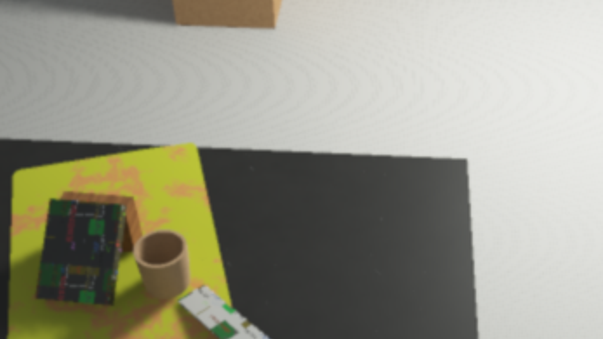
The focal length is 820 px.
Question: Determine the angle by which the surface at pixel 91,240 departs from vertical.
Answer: 52°

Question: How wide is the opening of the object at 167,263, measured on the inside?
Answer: 7 cm

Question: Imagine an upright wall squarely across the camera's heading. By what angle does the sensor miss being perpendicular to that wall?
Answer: 49°

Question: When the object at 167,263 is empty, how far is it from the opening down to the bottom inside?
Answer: 7 cm

